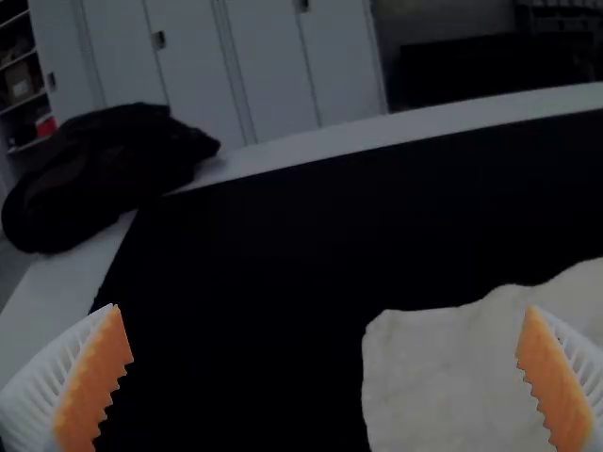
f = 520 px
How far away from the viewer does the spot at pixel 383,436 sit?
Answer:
around 1 foot
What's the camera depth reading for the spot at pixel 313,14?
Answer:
around 10 feet
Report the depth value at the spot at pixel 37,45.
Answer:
around 9 feet
